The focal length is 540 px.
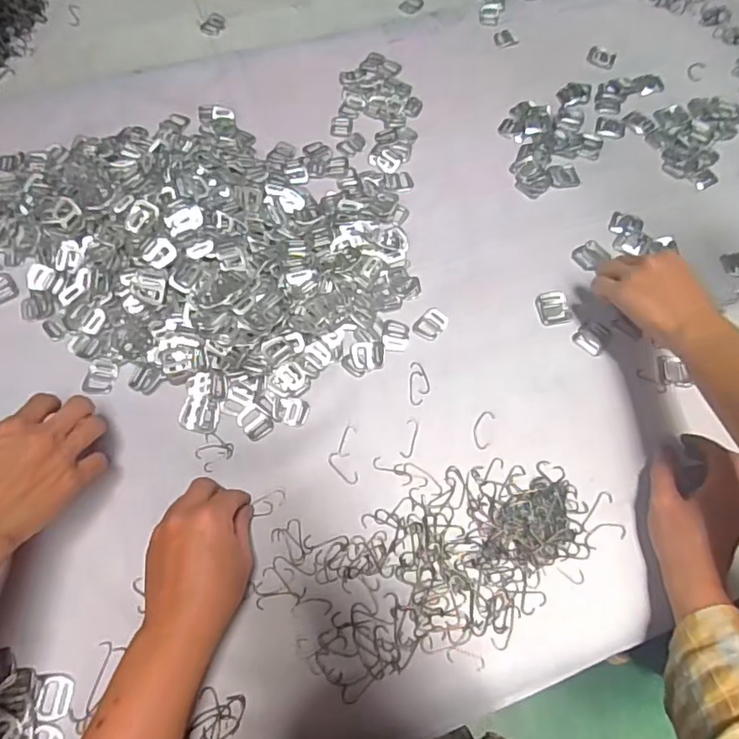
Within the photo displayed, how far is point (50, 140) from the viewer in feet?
2.015

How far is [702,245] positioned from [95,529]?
0.681 metres

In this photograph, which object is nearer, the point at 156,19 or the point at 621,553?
the point at 621,553

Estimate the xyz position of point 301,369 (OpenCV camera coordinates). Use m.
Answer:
(-0.063, 0.000, 0.508)

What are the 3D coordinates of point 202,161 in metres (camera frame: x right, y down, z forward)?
(-0.182, -0.226, 0.589)

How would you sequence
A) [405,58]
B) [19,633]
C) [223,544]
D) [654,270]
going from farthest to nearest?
[405,58]
[654,270]
[19,633]
[223,544]

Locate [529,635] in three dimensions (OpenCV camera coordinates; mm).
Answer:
(128, 212, 432)

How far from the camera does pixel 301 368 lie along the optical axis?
0.511m

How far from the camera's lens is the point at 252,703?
40.5cm

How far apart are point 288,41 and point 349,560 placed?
25.30 inches

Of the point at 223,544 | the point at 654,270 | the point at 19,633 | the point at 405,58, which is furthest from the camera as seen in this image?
the point at 405,58

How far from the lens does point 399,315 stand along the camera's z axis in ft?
1.801

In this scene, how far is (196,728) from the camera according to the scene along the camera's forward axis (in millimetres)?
396

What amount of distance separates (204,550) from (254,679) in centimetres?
12.4

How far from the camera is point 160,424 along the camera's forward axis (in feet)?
1.609

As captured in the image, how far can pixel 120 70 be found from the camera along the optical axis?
662 millimetres

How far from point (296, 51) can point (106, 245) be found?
36.6 centimetres

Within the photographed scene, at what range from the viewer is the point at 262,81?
674mm

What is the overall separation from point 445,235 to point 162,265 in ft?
0.964

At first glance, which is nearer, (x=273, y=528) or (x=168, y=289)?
(x=273, y=528)

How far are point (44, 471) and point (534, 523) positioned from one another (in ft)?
1.247

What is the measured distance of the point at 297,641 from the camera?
42.5 cm

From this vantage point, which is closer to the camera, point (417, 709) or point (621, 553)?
point (417, 709)
